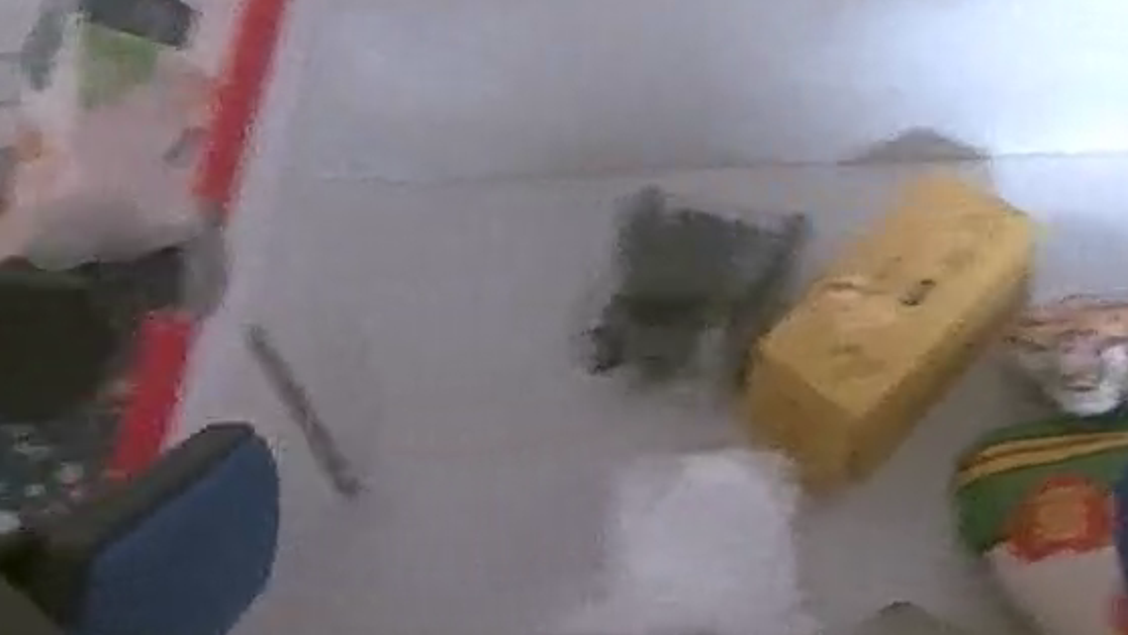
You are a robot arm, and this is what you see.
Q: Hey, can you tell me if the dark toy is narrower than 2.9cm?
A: no
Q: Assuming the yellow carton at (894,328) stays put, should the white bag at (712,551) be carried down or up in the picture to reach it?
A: up
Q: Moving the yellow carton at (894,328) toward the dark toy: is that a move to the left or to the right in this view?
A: left
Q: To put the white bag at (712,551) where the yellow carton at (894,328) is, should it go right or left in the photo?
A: right
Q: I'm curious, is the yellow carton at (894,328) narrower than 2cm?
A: no
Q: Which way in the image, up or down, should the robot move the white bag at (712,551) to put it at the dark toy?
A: up
